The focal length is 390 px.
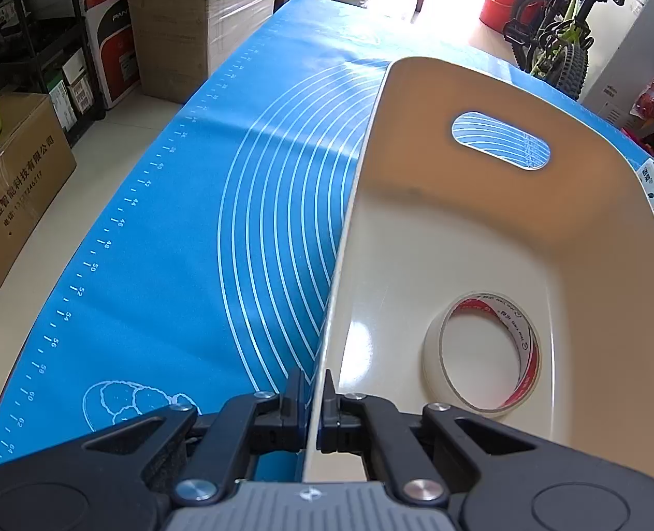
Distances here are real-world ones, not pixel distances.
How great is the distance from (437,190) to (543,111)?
10.6 cm

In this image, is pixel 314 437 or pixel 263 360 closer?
pixel 314 437

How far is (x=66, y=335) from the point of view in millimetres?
203

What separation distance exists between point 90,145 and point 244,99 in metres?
0.76

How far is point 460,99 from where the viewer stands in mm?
230

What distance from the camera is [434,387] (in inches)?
8.71

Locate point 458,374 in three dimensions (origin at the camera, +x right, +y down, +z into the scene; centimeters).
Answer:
(8.5, 7.0, 23.3)

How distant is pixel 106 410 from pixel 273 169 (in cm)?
21.2

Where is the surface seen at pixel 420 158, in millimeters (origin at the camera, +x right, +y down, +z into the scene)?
(70, -80, 273)

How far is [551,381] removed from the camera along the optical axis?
24.0 centimetres

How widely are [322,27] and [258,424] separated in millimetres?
488

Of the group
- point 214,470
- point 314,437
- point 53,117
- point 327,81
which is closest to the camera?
point 214,470

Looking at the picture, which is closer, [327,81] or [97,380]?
[97,380]

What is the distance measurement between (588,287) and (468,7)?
7.502ft

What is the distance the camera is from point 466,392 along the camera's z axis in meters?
0.23

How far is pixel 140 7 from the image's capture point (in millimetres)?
709

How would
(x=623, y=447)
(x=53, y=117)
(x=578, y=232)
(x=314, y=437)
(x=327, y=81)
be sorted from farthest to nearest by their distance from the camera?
(x=53, y=117), (x=327, y=81), (x=578, y=232), (x=623, y=447), (x=314, y=437)

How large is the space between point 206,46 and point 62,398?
86.9 cm

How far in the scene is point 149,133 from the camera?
2.941 feet

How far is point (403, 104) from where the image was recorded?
0.23 metres

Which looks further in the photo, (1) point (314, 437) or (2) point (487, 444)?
(1) point (314, 437)

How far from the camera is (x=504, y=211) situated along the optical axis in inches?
11.52

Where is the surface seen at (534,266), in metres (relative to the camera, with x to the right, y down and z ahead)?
(0.174, -0.001, 0.291)
